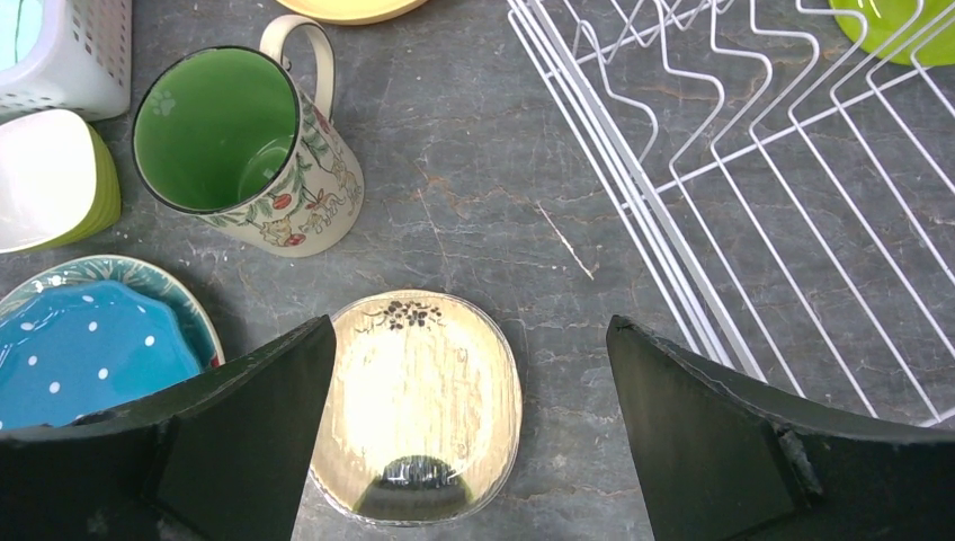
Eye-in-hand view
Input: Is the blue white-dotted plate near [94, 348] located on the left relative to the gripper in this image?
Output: yes
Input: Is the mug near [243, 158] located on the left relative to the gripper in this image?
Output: yes
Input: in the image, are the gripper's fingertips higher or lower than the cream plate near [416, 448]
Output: higher
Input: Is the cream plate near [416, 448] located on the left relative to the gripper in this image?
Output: yes
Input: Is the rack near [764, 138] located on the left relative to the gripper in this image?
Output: no
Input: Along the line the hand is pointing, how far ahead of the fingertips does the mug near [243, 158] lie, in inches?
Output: approx. 8 in
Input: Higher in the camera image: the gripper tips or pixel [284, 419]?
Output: the gripper tips
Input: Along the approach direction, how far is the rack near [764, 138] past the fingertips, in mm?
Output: approx. 210 mm
